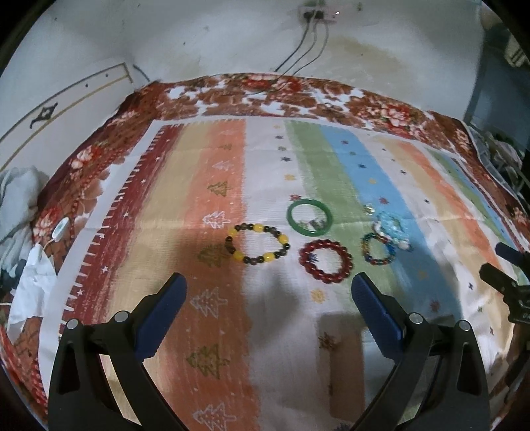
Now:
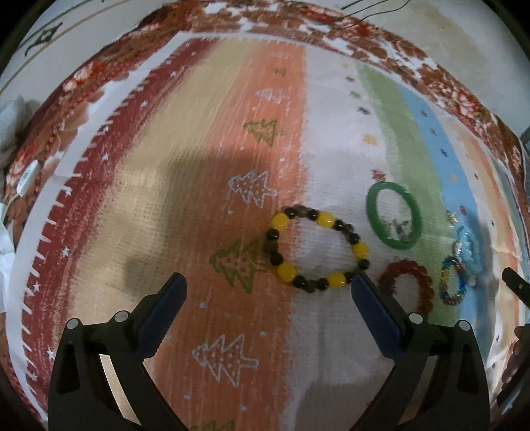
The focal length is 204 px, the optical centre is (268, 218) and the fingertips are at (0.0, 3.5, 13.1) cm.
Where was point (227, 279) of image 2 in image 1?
[207, 263]
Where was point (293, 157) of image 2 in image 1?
[238, 200]
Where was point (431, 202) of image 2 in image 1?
[346, 203]
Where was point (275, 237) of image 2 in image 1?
[230, 240]
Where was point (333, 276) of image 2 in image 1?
[266, 254]
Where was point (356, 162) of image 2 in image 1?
[279, 193]
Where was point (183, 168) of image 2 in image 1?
[177, 215]
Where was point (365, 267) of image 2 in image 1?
[287, 247]
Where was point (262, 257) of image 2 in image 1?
[224, 251]
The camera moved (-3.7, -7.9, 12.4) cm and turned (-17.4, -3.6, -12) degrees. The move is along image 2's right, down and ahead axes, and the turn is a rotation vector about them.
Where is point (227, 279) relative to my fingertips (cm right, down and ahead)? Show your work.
In image 1: (207, 263)
Lens distortion: small
With the camera's turn undone = (207, 263) rotated by (17.4, 3.6, 12) degrees = (220, 189)
Parallax in y = 189 - 279 = -90 px
Pixels from centre = 189 - 218 = -29 px
Depth = (focal length * move down - pixels from centre * move ahead) / parallax = (204 * (-7.9) - (-29) * 12.4) / (-90) = (-1611.6 - (-359.6)) / (-90) = -1252 / (-90) = 13.9 cm
Right of the camera ~ -2.9 cm
Down from the camera ~ 4.3 cm
Offset = (right, down, depth) - fingertips = (-2.9, 4.3, 13.9) - (0.0, 3.5, 13.1) = (-2.9, 0.8, 0.8) cm
Between the fingers? maybe
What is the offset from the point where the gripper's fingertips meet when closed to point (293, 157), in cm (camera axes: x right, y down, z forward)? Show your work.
In image 1: (238, 200)
Lens distortion: too large to triangulate
Depth ~ 19.1 cm
Right of the camera ~ 2.5 cm
Down from the camera ~ -5.9 cm
Offset = (right, down, depth) - fingertips = (2.5, -5.9, 19.1) - (0.0, 3.5, 13.1) = (2.5, -9.4, 6.0) cm
Between the fingers? no
